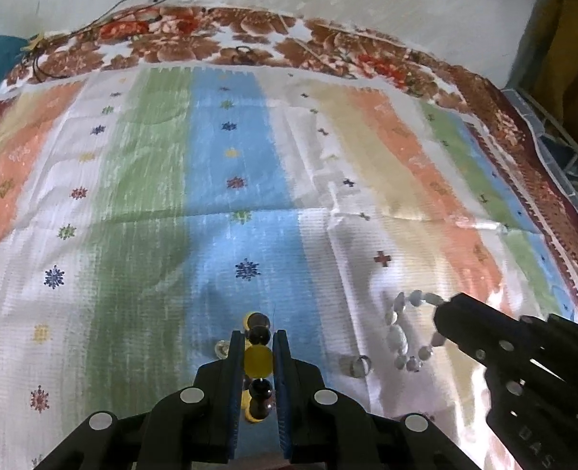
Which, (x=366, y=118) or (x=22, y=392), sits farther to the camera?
(x=366, y=118)

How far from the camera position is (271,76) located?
54.2 cm

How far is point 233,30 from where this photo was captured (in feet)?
2.078

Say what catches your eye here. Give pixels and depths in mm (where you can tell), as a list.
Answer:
- pale bead bracelet [407, 332]
- striped cloth [138, 221]: 273 mm

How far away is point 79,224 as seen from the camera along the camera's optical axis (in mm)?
253

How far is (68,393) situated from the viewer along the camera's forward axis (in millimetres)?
155

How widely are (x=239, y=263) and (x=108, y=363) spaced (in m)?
0.149

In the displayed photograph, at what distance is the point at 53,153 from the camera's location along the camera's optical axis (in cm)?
30.0

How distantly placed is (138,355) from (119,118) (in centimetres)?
34.6

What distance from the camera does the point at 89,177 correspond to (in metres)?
0.292

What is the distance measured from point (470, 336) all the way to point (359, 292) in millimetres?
163

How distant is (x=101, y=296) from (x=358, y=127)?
0.461 m

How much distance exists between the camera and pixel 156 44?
54.4 cm

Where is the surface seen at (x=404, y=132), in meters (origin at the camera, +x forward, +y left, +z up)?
(0.535, -0.231, 0.206)

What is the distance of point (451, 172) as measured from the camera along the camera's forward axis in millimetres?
502

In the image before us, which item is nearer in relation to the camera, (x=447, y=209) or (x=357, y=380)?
(x=357, y=380)

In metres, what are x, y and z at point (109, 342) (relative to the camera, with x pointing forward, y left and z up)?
(0.195, 0.145, -0.084)

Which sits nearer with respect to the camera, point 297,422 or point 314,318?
point 297,422
